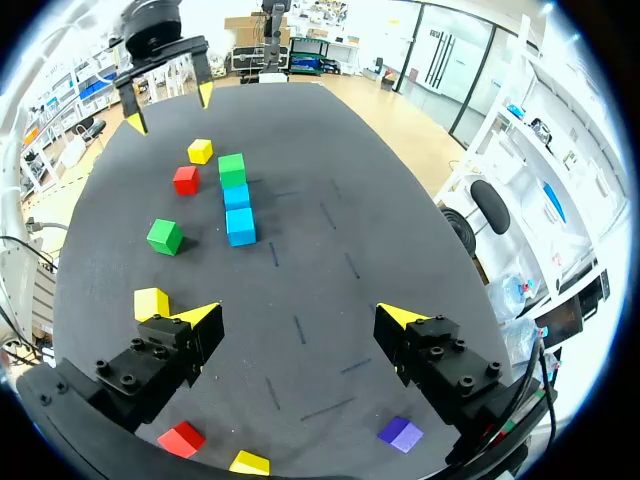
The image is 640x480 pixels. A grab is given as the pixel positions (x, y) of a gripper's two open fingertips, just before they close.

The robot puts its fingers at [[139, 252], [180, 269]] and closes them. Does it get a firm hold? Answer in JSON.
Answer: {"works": false, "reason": "slips"}

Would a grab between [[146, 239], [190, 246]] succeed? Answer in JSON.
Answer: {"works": true}

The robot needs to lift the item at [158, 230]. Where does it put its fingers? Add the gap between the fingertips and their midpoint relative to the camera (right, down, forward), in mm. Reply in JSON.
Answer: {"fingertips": [[150, 248], [183, 246]], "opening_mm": 48, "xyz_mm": [-167, 17, 212]}

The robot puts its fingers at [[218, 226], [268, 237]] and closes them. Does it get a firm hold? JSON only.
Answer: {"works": true}

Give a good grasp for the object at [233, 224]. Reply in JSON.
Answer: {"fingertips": [[221, 234], [263, 228]]}

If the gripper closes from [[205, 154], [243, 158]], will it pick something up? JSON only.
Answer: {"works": false, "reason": "finger_hits_object"}

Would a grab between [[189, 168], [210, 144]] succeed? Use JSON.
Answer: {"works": true}

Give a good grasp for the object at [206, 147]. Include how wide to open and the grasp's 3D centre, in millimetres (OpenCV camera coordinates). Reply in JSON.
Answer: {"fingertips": [[183, 155], [218, 159]], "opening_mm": 71, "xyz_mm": [-178, -128, 306]}

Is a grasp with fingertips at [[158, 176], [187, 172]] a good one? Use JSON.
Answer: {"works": false, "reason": "slips"}

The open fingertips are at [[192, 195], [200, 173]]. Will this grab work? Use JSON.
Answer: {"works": true}

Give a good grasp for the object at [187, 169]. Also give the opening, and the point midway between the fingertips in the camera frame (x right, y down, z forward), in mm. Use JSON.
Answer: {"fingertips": [[172, 186], [205, 182]], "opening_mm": 54, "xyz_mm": [-173, -72, 270]}

